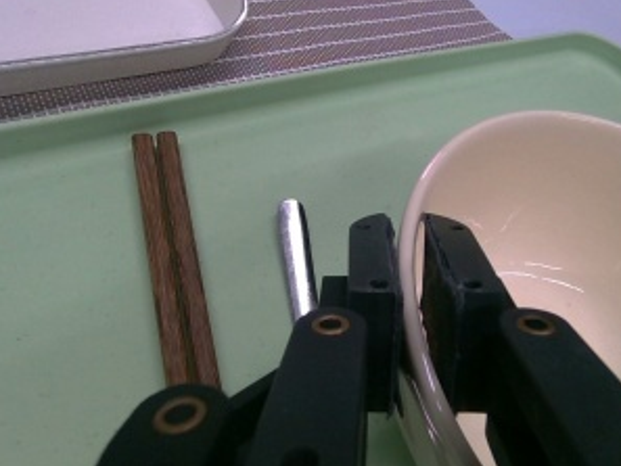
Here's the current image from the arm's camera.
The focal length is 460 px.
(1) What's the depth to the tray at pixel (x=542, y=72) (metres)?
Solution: 0.246 m
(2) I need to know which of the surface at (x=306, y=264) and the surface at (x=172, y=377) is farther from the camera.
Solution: the surface at (x=306, y=264)
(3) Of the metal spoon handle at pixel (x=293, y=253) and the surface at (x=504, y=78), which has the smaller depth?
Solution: the metal spoon handle at pixel (x=293, y=253)
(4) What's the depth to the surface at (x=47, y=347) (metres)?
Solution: 0.128 m
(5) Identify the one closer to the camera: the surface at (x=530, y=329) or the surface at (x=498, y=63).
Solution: the surface at (x=530, y=329)
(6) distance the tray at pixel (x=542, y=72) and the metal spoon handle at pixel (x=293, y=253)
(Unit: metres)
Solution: 0.194 m
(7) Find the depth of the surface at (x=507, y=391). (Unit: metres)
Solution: 0.065 m
